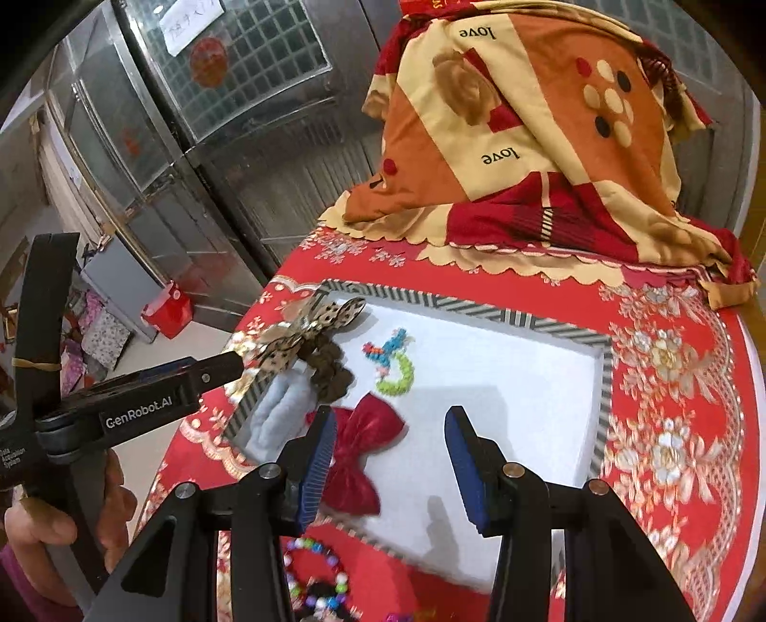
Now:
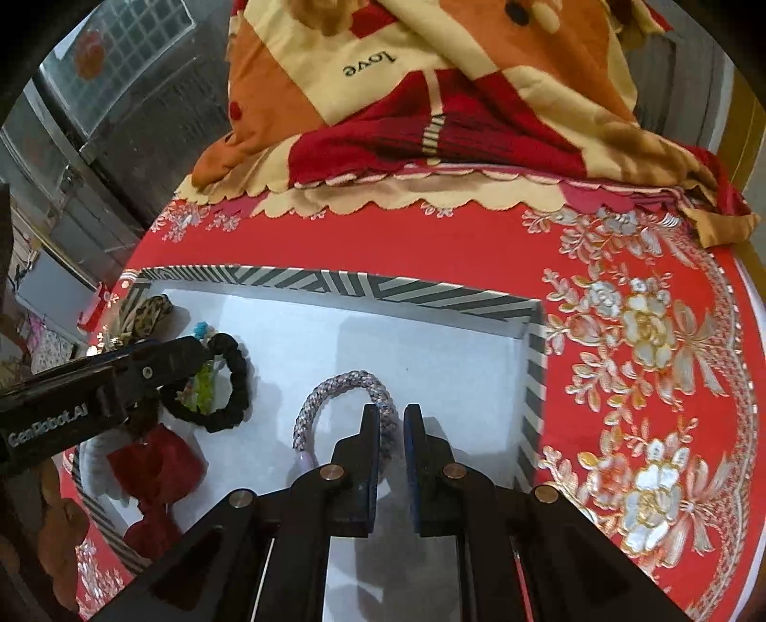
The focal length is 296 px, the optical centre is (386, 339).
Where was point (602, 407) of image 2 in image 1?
[638, 397]
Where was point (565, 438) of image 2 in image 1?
[620, 411]
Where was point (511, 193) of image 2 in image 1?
[593, 272]
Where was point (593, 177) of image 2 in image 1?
[642, 262]
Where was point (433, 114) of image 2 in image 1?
[544, 206]
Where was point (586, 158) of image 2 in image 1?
[639, 249]
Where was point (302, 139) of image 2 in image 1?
[454, 209]
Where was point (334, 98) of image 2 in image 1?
[474, 179]
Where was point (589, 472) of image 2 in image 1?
[632, 430]
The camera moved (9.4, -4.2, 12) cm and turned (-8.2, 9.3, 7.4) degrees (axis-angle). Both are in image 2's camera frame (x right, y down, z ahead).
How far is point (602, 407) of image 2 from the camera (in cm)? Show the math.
In image 1: (638, 397)
Lens distortion: too large to triangulate
Depth ≈ 12.3 cm
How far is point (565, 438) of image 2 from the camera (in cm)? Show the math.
In image 1: (620, 411)
Lens distortion: too large to triangulate
Depth ≈ 12.2 cm
